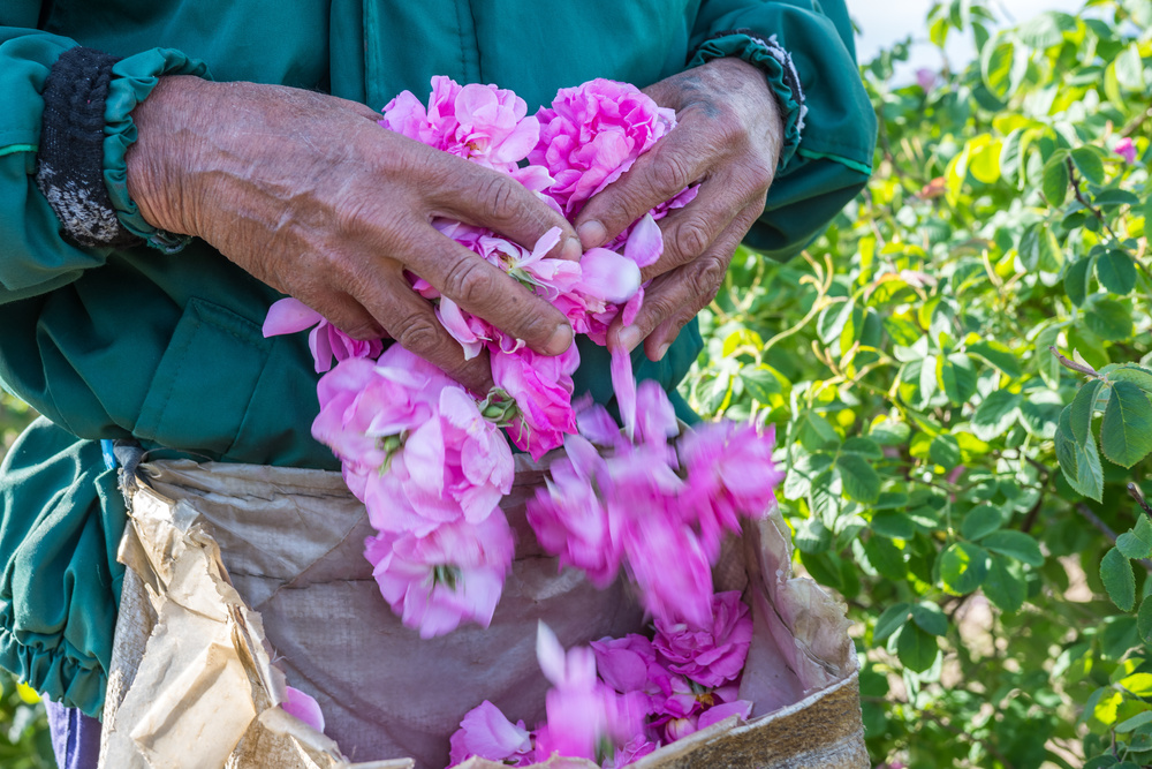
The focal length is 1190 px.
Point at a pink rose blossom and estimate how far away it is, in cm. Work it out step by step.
Location: (444, 572)
Edges: (380, 586), (510, 558)
Apparent size = √((510 - 380)² + (586 - 558)²) = 133 px
Real size ≈ 5.6 cm
Distance from the camera = focal length · real size / apparent size = 1190 · 5.6 / 133 = 50.1 cm
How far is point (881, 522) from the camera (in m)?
0.693
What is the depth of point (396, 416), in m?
0.475
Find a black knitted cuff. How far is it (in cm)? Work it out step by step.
Location: (80, 148)
Edges: (70, 48), (86, 244)
Apparent size = √((86 - 70)² + (244 - 48)²) = 197 px
Real size ≈ 7.4 cm
Distance from the camera = focal length · real size / apparent size = 1190 · 7.4 / 197 = 44.7 cm
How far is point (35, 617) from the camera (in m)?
0.533
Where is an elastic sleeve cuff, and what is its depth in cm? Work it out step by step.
Location: (124, 134)
Edges: (131, 231), (145, 51)
Apparent size = √((145 - 131)² + (231 - 51)²) = 181 px
Real size ≈ 6.9 cm
Distance from the camera = focal length · real size / apparent size = 1190 · 6.9 / 181 = 45.4 cm
